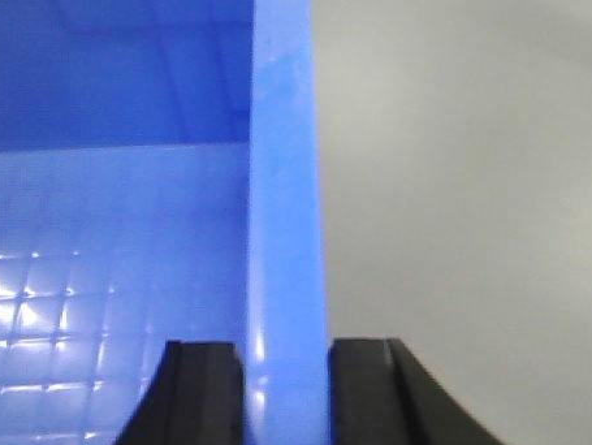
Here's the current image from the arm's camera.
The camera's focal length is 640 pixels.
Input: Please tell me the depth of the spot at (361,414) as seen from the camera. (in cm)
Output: 9.8
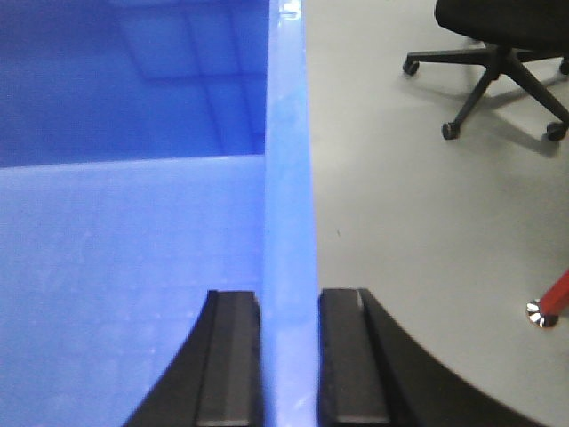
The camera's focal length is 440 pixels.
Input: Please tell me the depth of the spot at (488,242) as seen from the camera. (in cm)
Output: 131.6
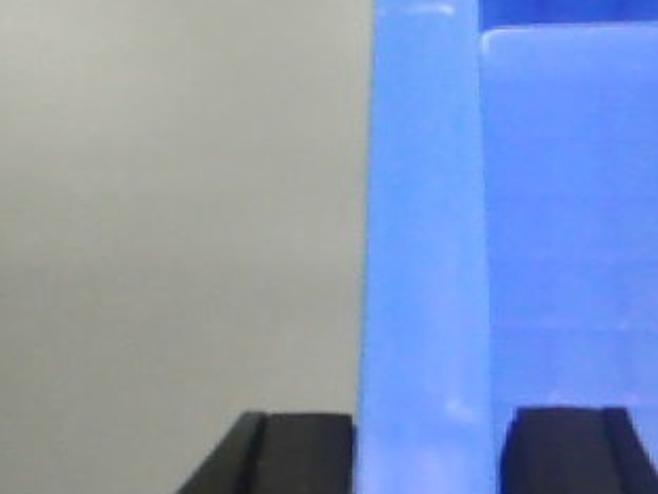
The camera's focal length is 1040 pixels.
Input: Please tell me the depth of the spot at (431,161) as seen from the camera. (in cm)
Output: 11.8
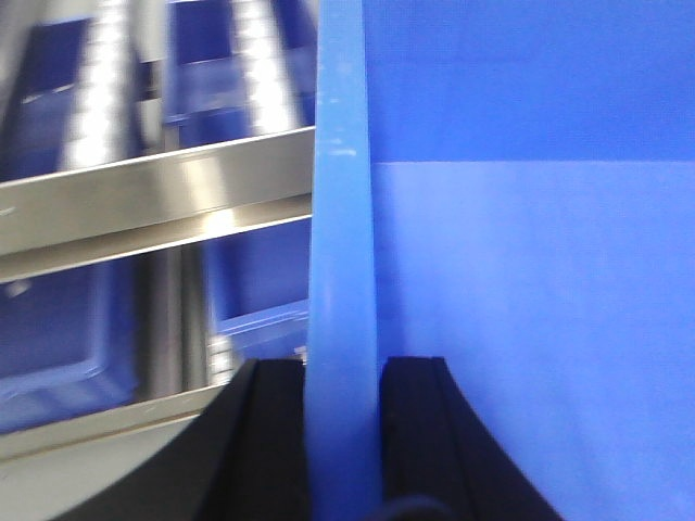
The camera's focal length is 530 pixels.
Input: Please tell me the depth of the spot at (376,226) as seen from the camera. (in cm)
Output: 31.3
